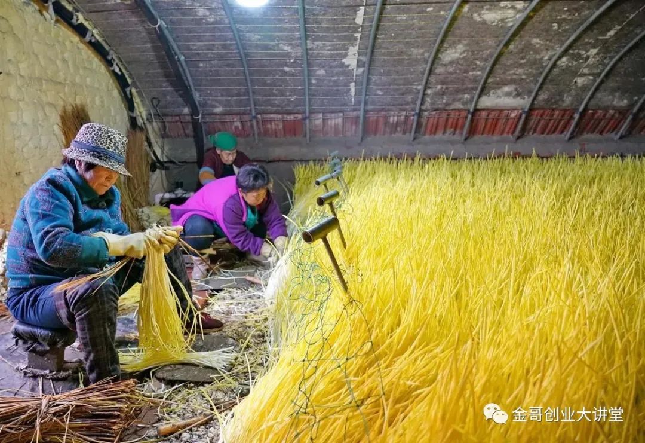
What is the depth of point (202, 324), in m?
2.227
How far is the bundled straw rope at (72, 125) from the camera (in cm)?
332.2
